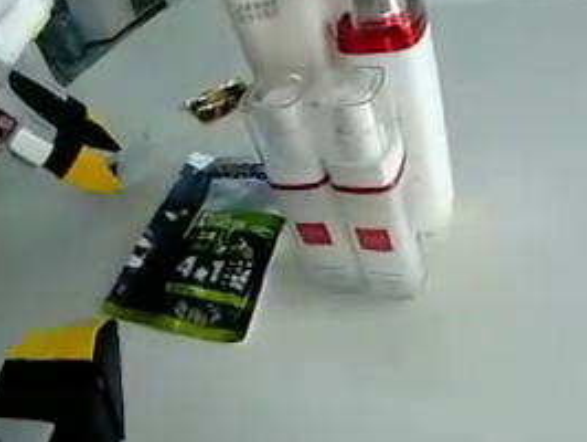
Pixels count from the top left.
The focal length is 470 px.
Between point (x=18, y=166) and the pouch at (x=199, y=248), the one lying at greater depth is point (x=18, y=166).
The distance between the lens and point (x=506, y=268) is 22.3 centimetres.
From the lens, point (x=343, y=222) is about 20.5 centimetres away.
The camera sees point (x=109, y=23) at a depth of 326.4 centimetres.
Straight-line distance, the pouch at (x=199, y=248) to point (x=508, y=104): 24.5 centimetres.
